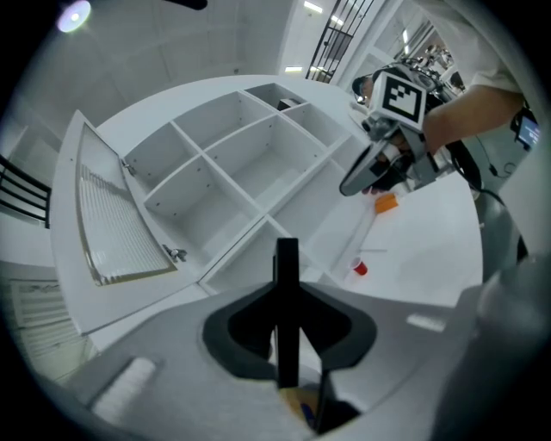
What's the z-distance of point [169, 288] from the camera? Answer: 7.5in
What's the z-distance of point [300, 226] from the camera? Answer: 25.9in
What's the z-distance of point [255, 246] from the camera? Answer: 22.6in
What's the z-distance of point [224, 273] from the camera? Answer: 20.2in
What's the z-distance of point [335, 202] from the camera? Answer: 29.1in
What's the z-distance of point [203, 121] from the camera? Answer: 21.4in
